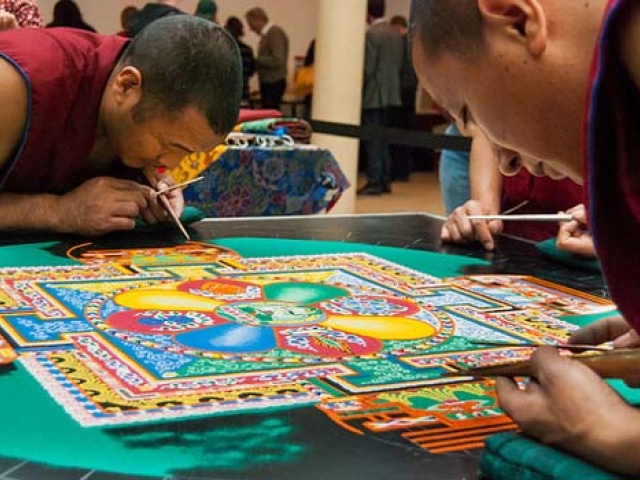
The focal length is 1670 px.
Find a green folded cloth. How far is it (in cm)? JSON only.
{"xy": [566, 256], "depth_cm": 416.9}
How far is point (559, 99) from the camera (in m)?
2.719
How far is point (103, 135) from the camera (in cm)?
452.6
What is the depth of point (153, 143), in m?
4.384
